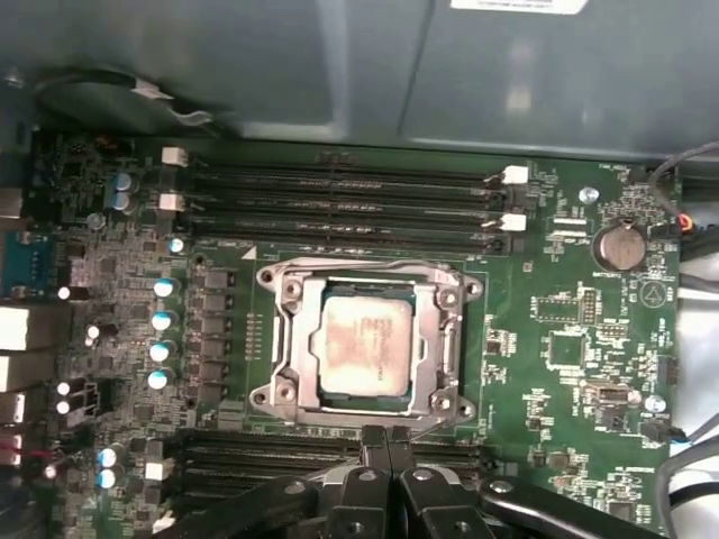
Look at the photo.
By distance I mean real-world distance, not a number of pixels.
A straight line from pixel column 114, row 42 to pixel column 201, row 210 would be eight centimetres long.
The camera is separated from the cpu cover seen at column 294, row 348 by twenty centimetres.
In camera coordinates, pixel column 58, row 484 has a depth of twenty centimetres.
Seen from the camera, pixel column 201, row 210 lies at a depth of twenty centimetres.
